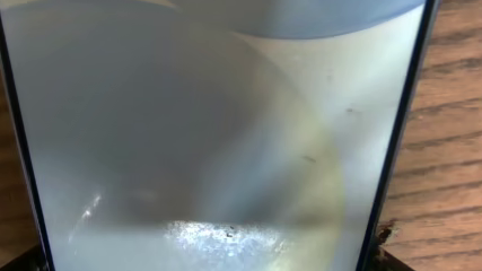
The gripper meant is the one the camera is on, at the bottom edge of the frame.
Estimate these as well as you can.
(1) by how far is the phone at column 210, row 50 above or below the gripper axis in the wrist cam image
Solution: Up: 5.7 cm.
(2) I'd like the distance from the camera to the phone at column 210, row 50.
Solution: About 6.3 cm.
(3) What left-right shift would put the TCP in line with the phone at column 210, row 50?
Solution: Right: 0.4 cm.
